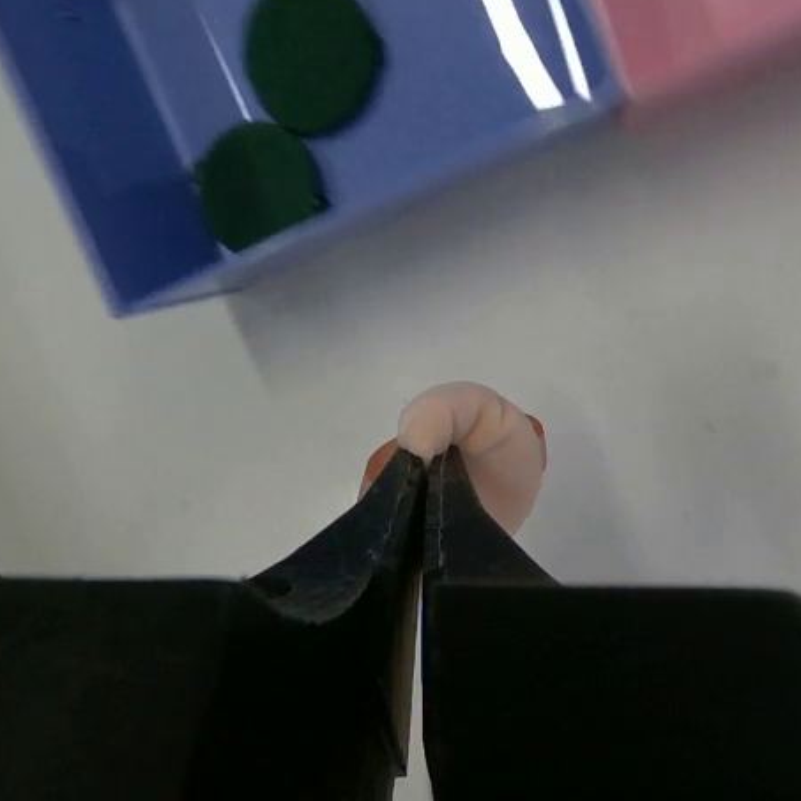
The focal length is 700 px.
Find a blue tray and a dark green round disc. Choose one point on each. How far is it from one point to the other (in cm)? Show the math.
Blue tray: pixel (124, 53), depth ≈ 26.4 cm
Dark green round disc: pixel (312, 48), depth ≈ 25.1 cm
Offset in the image plane ≈ 7.5 cm
Depth offset = 26.4 - 25.1 = 1.3 cm
Distance = √(offset in the image plane² + depth offset²) = √(7.5² + 1.3²) = 7.6 cm
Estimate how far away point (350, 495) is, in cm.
29.9
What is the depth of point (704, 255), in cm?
25.1
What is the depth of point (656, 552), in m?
0.278
